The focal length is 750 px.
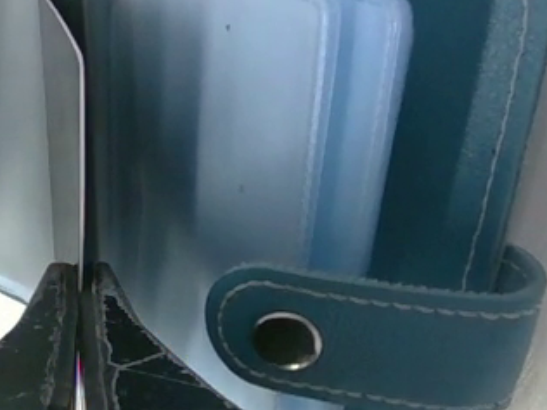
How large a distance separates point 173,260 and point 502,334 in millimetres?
64

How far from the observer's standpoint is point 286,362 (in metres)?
0.116

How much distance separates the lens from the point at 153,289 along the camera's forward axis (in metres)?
0.159

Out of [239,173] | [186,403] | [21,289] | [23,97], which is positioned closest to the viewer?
[186,403]

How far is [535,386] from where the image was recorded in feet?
0.461

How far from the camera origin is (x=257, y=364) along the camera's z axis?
0.380ft

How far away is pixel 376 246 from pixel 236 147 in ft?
0.095

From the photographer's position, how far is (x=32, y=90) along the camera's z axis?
16.3 centimetres

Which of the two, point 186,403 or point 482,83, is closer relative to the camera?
point 186,403

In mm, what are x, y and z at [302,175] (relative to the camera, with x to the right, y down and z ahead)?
(4, -5, 129)

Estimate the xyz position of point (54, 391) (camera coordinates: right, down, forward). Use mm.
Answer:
(-24, 21, 81)

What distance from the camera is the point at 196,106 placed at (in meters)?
0.135

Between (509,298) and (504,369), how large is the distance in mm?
11

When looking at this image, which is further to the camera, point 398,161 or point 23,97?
point 23,97

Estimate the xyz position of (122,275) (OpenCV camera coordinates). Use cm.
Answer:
(-3.3, 1.6, 16.3)

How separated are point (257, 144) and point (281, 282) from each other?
0.029 metres

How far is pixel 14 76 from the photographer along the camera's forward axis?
16.4cm

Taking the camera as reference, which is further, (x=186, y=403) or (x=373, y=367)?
(x=373, y=367)

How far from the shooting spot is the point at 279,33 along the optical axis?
4.76 inches

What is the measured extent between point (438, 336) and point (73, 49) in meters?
0.085

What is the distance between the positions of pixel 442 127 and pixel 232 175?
0.117 ft

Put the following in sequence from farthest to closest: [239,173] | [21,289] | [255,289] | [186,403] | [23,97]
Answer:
[21,289] → [23,97] → [239,173] → [255,289] → [186,403]

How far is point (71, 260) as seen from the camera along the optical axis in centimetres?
17.1
